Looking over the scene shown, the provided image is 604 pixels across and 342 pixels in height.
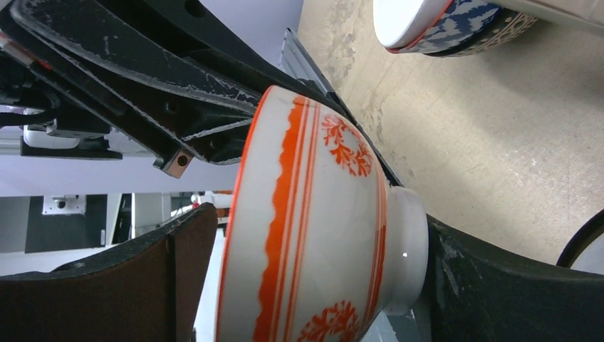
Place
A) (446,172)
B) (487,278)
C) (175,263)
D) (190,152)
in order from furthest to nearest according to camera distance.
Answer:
(446,172)
(190,152)
(175,263)
(487,278)

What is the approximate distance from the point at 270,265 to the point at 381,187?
43mm

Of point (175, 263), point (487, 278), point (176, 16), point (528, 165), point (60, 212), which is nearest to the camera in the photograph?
point (487, 278)

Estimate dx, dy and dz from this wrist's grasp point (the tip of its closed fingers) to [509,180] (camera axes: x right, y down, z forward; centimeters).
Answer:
(14.3, -1.2, 6.5)

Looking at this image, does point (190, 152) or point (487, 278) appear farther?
point (190, 152)

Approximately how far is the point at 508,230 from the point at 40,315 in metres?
0.25

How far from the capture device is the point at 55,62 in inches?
4.70

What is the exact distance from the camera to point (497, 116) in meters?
0.22

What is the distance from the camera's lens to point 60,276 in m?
0.06

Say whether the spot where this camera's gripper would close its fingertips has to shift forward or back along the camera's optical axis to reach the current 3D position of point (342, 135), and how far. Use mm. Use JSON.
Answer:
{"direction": "back", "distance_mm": 51}

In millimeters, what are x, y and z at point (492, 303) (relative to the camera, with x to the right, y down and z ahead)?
(42, 29, 70)

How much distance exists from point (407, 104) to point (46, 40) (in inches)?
11.16

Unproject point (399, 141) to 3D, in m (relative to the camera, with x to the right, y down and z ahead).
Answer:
(0.097, -0.037, 0.326)

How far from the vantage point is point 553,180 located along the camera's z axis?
0.618ft

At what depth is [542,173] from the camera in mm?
194

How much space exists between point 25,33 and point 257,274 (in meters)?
0.12

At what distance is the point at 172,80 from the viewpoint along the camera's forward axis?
0.12 m

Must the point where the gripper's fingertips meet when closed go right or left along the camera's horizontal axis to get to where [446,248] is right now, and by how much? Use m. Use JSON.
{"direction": "right", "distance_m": 0.044}

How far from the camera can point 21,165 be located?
840mm

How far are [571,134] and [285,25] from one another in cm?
58.7

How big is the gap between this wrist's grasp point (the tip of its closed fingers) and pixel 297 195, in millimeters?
67

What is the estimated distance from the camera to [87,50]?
112 millimetres

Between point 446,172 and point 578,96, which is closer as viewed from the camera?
point 578,96

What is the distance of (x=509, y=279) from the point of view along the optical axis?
65 mm

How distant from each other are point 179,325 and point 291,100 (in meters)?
0.09

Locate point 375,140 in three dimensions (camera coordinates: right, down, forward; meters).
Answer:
(0.080, -0.043, 0.370)

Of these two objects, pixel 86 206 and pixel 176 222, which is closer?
pixel 176 222
